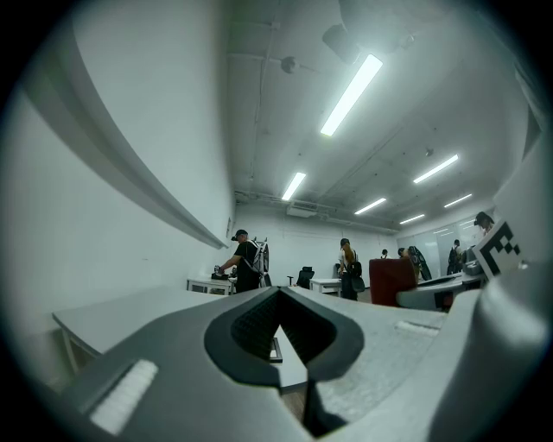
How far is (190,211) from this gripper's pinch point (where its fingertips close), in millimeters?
1337

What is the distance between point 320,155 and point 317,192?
4.761 feet

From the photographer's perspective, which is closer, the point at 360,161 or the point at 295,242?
the point at 360,161

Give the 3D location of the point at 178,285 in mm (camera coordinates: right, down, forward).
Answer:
(-1083, 708, 1135)

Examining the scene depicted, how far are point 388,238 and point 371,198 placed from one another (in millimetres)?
2970

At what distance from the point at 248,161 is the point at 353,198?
3.666 meters

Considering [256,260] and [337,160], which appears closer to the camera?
[256,260]

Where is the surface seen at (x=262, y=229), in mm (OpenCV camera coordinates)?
(-486, 270, 4080)

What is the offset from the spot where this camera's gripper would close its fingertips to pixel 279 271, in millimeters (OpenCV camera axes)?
(49, 1490, 3683)

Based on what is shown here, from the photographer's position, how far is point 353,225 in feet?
16.260

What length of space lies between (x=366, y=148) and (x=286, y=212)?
2991mm

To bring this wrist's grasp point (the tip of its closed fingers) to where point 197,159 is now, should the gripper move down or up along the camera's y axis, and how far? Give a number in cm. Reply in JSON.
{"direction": "up", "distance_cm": 66.9}

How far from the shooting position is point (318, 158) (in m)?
2.615

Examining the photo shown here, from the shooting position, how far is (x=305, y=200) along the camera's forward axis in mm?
4106

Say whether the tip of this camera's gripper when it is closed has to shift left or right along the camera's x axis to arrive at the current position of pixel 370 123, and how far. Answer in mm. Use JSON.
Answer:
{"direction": "right", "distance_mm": 1577}

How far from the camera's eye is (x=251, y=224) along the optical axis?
13.269 feet

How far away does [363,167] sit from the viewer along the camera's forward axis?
2.770 m

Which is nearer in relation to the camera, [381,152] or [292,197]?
[381,152]

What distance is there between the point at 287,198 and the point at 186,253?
2611 mm

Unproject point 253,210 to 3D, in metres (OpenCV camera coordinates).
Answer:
(-0.788, -0.345, 4.214)

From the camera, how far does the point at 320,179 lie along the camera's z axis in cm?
327.4

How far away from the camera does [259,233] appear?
4022 mm

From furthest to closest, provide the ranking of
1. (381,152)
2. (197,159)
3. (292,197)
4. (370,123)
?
(292,197) > (381,152) > (370,123) > (197,159)

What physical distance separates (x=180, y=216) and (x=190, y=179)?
1.365 ft

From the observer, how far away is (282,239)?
4.130m

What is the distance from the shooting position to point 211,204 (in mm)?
1751

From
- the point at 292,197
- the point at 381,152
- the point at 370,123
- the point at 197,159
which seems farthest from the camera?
the point at 292,197
